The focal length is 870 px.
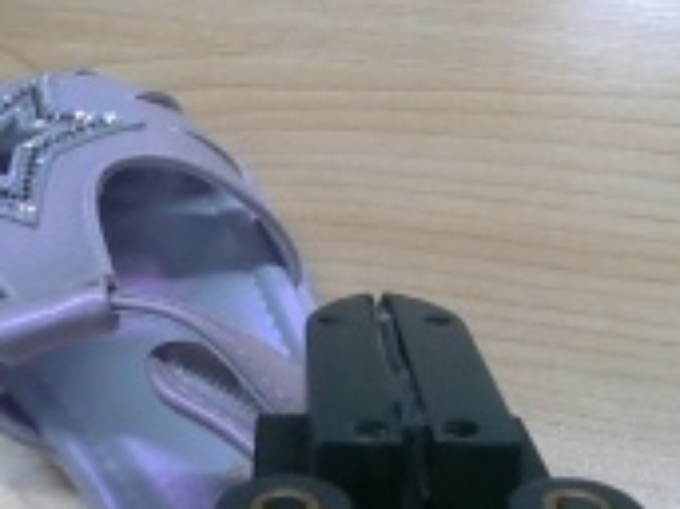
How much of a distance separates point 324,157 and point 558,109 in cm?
5.8

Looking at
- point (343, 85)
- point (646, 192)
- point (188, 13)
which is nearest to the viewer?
point (646, 192)

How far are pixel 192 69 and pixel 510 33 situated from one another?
0.284 feet

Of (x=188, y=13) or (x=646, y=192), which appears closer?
(x=646, y=192)

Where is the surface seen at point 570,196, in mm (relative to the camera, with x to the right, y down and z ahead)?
(52, -13, 199)

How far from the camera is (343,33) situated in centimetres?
24.4

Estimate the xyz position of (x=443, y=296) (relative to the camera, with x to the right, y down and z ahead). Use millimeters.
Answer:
(22, 9, 187)

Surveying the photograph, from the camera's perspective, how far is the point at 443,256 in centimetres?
19.3

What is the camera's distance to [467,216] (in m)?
0.20

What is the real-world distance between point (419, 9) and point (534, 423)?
5.10 inches

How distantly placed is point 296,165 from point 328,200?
1.5 cm

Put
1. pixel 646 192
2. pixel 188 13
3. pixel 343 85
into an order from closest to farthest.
1. pixel 646 192
2. pixel 343 85
3. pixel 188 13

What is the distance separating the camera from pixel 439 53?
234mm

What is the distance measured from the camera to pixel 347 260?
0.642ft

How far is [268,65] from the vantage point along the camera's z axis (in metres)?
0.24

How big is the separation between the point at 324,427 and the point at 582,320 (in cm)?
11.0

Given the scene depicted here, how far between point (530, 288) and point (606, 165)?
39mm

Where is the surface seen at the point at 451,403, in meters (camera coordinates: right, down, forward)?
(0.011, 0.015, 0.086)

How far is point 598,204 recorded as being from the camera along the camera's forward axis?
19.6 centimetres

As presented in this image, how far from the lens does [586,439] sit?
0.533ft

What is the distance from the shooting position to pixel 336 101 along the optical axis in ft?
0.74
